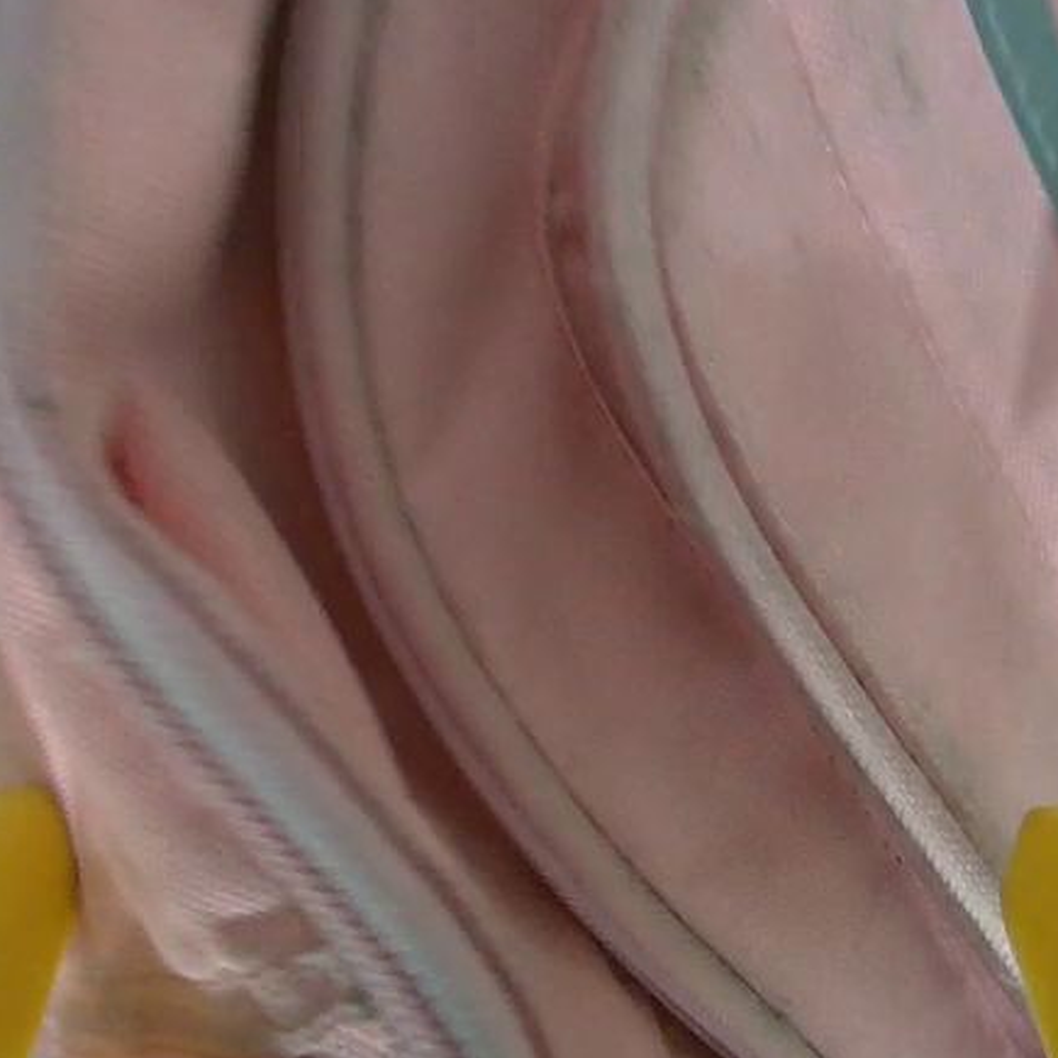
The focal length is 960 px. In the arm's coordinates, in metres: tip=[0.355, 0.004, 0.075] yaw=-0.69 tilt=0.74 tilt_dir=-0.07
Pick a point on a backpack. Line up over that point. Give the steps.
Backpack: pixel (705, 647)
Spot straight below the gripper: (484, 821)
Offset right in the picture ~ 0.028 m
Offset up in the picture ~ 0.017 m
Picture right, in the arm's axes = (cos(yaw), sin(yaw)) = (cos(-0.69), sin(-0.69)) = (0.771, -0.637)
Picture up, in the arm's axes = (-sin(yaw), cos(yaw)) = (0.637, 0.771)
Move = offset right * picture right + offset up * picture up = 0.028 * (0.771, -0.637) + 0.017 * (0.637, 0.771) = (0.032, -0.005) m
New position = tip + move = (0.355, 0.004) + (0.032, -0.005) = (0.387, -0.001) m
Distance to move = sqrt(0.032**2 + (-0.005)**2) = 0.032 m
Already lined up (within 0.02 m)? 0.032 >= 0.02, so no
